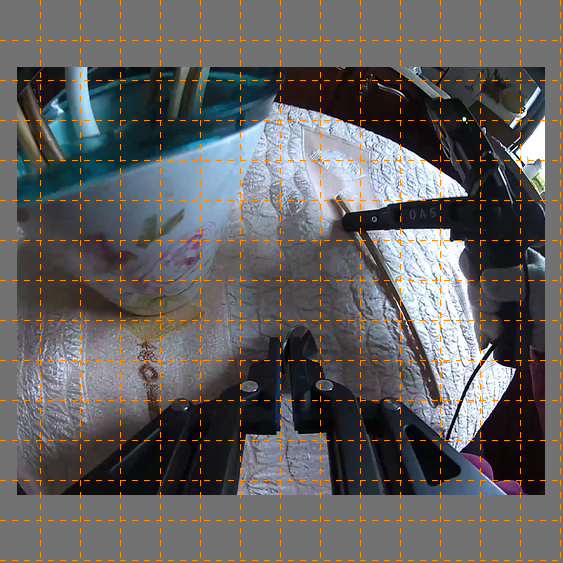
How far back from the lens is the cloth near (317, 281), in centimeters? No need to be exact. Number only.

17

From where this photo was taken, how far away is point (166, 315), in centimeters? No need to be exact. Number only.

12

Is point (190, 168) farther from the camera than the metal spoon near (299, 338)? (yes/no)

No

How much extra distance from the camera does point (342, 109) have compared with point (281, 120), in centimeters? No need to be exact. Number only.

44

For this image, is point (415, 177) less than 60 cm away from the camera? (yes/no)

Yes

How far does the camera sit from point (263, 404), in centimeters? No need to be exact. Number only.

7

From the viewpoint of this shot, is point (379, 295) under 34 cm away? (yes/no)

Yes

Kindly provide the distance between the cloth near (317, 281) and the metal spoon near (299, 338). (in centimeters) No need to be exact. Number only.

6

